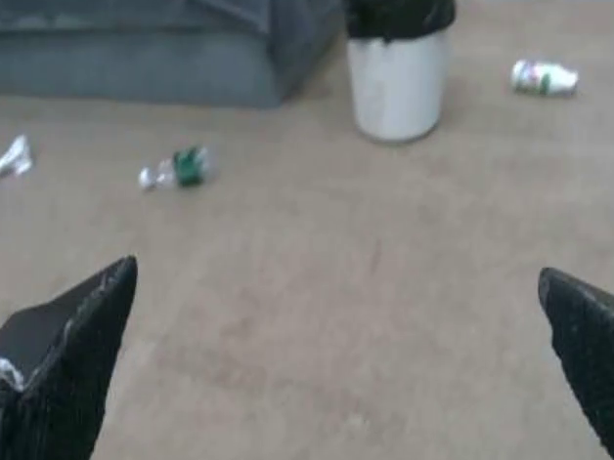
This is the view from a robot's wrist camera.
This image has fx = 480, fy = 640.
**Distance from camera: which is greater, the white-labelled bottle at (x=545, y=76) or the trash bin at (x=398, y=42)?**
the white-labelled bottle

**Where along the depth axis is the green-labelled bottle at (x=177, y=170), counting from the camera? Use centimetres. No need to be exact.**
107 cm

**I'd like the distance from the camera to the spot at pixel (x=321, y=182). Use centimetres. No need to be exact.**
105 cm

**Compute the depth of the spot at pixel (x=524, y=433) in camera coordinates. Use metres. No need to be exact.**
0.61 m

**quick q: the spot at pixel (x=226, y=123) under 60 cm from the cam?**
nope

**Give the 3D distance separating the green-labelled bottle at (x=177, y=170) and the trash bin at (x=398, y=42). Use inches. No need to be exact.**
20 in

